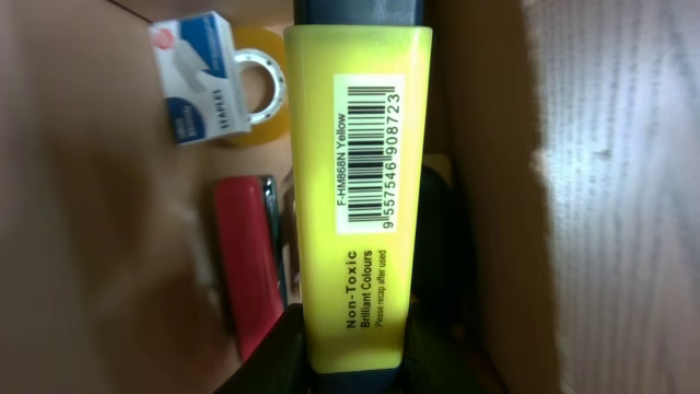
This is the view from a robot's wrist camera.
- What's the range from the camera to point x=571, y=292?
- Point x=571, y=292 sits about 197 millimetres away.
- What's the camera depth reading for point x=12, y=170?
- About 94 millimetres from the camera.
- So how far is point x=571, y=292 from point x=371, y=277?
- Straight line: 175 millimetres.
- Based on this photo, what's the distance between point x=580, y=164 and point x=394, y=143?
- They're about 167 millimetres apart.
- What's the 3D distance point x=12, y=170 to point x=94, y=377?
- I get 65 millimetres.
- Can you tell if point x=51, y=271 is closer to the camera than point x=394, y=143? Write 1 for yes and 0 for no.
- 0
